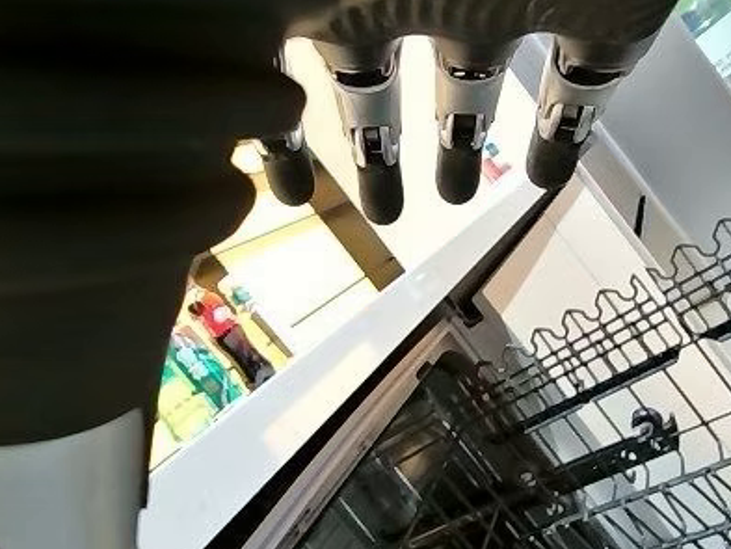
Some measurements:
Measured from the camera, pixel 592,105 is 5.8 inches away.
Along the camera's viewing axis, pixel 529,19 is 3.5 inches out.
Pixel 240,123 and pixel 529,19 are 2.3 inches apart.
